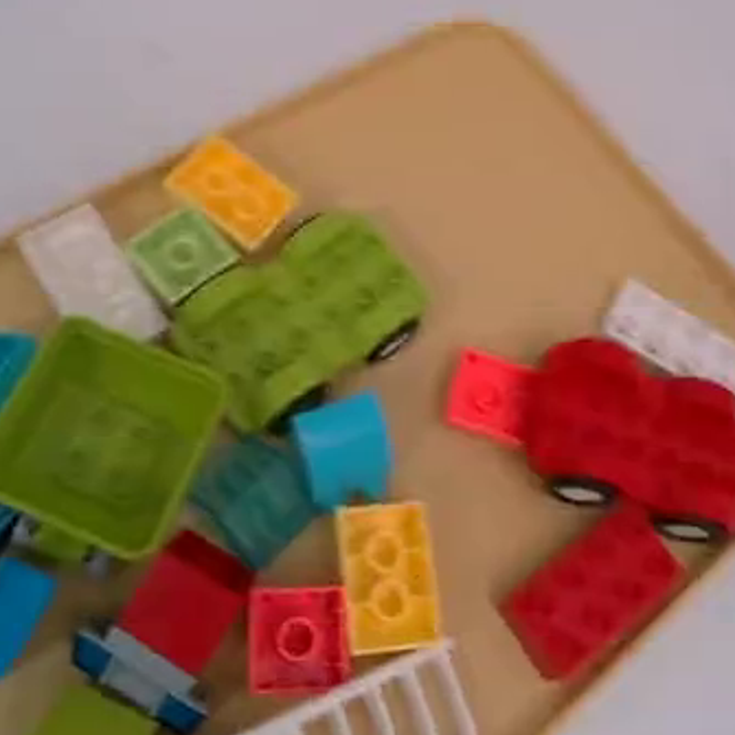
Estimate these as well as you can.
The in-plane displacement between the gripper axis and the white rack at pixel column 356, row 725 amounts to 0.1 inches to the left and 7.5 inches down.
The planar move that aligns the end effector with the yellow brick at pixel column 389, row 578 is 0.3 inches to the right and 6.4 inches down.
Viewed through the wrist-mounted camera, the red brick at pixel column 297, row 639 is displaced vertically from the gripper's boresight by 6.6 inches down.
